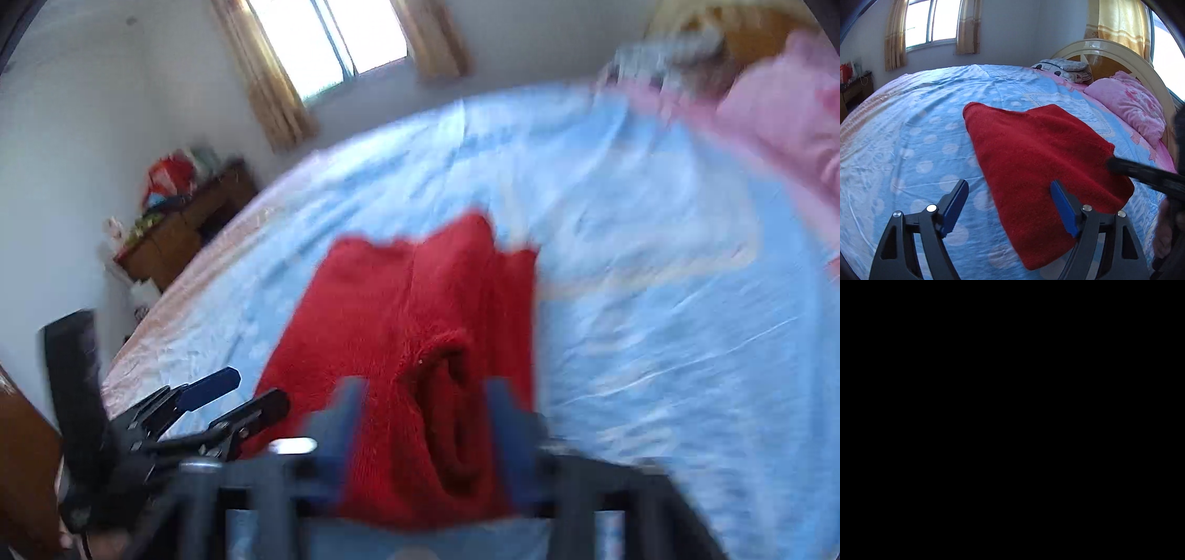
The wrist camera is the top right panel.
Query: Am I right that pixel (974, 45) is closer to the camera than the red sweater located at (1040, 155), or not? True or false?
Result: false
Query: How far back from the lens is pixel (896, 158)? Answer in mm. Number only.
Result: 172
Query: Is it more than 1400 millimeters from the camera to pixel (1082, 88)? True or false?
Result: false
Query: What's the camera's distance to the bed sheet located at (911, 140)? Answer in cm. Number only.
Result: 21.2
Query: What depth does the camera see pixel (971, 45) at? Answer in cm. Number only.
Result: 137.8
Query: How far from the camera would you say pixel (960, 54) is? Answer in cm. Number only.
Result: 150.3
